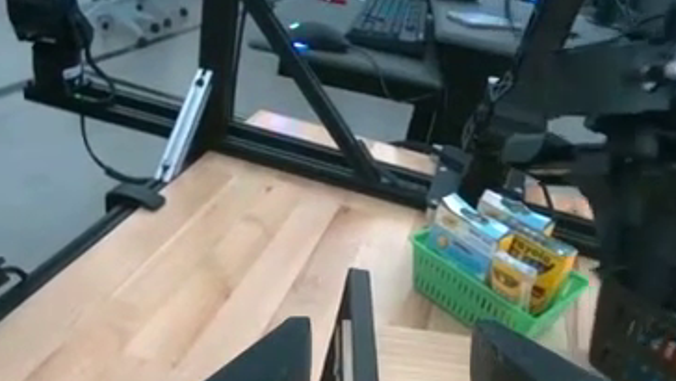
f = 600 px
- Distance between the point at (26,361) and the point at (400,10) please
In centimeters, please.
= 110.9
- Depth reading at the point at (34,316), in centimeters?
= 48.7
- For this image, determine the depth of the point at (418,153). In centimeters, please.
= 91.1
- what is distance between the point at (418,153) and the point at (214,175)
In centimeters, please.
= 32.1
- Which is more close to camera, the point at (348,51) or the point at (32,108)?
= point at (348,51)
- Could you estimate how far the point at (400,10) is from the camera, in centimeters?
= 135.0
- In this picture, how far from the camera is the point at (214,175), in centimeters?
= 75.0
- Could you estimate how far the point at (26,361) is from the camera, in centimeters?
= 44.5
